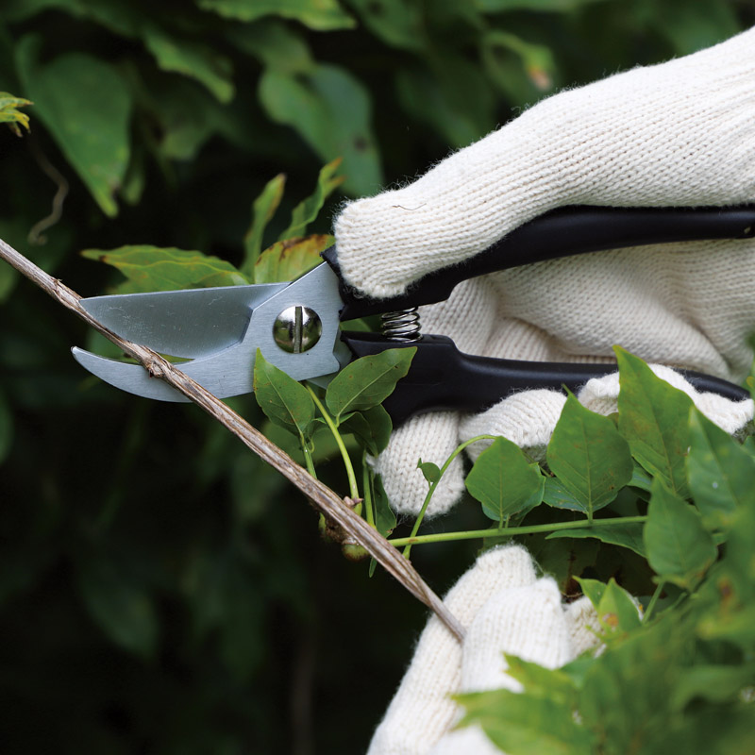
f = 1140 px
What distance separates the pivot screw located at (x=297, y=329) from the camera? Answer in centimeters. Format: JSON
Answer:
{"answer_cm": 34.6}
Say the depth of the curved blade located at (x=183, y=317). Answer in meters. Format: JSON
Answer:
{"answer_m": 0.339}
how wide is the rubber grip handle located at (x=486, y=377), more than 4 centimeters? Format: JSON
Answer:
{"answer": false}
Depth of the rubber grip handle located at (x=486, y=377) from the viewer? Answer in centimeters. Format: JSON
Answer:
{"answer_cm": 36.6}
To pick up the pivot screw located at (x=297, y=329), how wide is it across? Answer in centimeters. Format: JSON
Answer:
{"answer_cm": 1.5}
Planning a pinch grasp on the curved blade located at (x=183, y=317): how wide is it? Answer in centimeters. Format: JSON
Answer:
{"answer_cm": 2.0}
